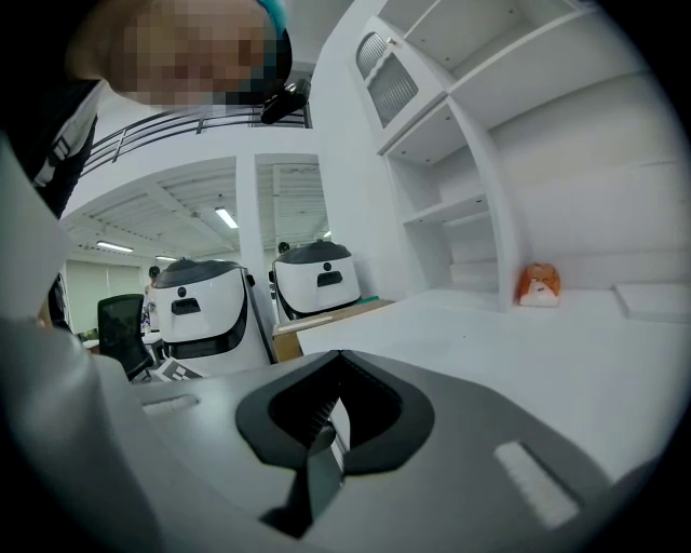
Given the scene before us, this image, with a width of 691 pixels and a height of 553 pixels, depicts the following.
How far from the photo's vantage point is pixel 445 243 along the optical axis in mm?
555

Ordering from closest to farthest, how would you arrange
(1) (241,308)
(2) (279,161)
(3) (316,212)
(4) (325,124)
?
(1) (241,308) → (4) (325,124) → (2) (279,161) → (3) (316,212)

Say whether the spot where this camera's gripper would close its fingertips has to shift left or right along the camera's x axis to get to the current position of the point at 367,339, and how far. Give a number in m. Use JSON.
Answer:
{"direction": "right", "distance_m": 0.049}

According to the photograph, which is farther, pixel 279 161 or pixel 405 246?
pixel 279 161

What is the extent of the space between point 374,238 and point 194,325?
112.2 centimetres

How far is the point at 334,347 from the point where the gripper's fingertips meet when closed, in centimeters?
19.0

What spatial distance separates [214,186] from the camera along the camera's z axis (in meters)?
2.03

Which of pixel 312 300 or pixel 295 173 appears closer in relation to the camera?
pixel 312 300

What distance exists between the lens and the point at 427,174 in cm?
53.1

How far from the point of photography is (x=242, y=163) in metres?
1.42

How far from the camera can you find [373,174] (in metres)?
0.90

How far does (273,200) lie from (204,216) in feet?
5.24

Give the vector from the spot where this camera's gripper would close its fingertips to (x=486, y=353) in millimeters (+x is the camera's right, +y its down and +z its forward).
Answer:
(192, 51, 55)

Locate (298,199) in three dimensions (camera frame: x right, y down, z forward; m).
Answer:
(-0.963, -1.568, 3.176)

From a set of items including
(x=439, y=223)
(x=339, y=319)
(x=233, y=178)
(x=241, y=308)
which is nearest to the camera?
(x=439, y=223)

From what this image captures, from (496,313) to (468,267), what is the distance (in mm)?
308

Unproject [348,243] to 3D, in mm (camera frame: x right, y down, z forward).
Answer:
(30, -268, 1404)

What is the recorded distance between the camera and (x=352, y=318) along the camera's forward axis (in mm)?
428

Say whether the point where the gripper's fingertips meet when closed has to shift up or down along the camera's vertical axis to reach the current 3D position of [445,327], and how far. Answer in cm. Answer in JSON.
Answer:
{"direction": "down", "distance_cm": 4.4}

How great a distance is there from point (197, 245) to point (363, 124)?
15.776ft

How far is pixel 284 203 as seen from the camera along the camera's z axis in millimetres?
3190

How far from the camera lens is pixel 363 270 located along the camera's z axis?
1.23m

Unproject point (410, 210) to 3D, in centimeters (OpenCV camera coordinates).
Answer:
(21.4, -20.9, 49.1)

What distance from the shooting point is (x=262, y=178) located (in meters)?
2.21

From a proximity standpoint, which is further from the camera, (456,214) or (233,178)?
(233,178)

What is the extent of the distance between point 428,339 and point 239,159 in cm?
221.7

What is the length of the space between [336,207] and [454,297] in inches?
53.51
